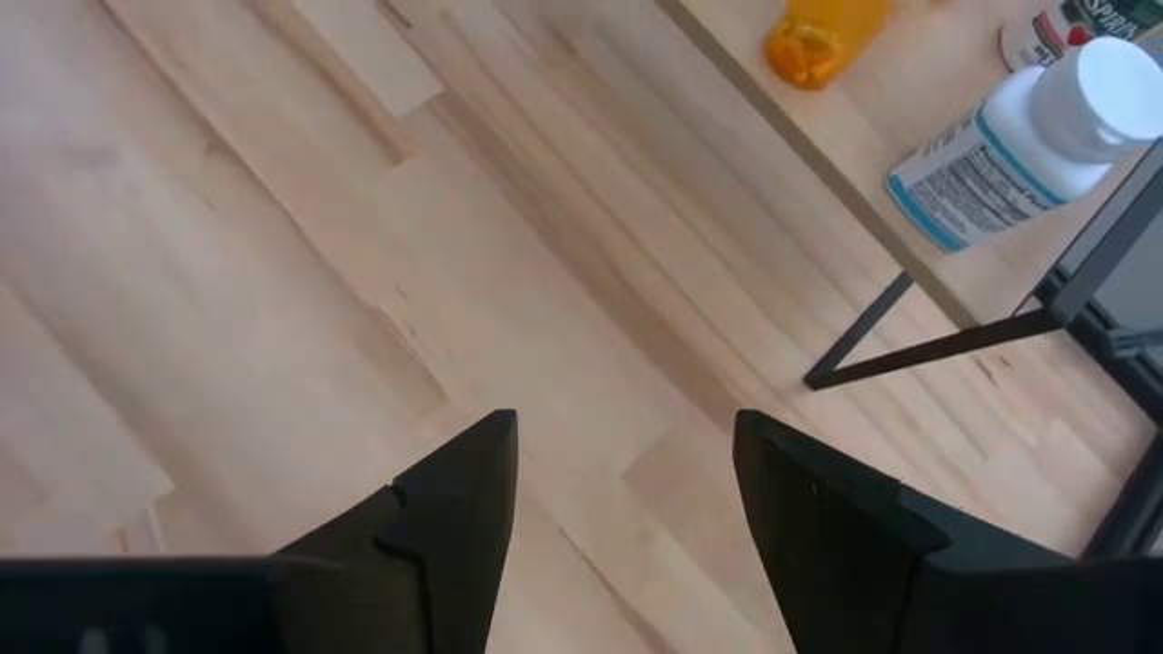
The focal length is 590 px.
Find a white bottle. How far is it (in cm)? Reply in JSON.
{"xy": [1073, 115], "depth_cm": 19.4}
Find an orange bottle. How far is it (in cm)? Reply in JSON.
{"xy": [825, 29], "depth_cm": 24.4}
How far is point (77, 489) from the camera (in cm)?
30.5
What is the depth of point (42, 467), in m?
0.304
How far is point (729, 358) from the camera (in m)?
0.395
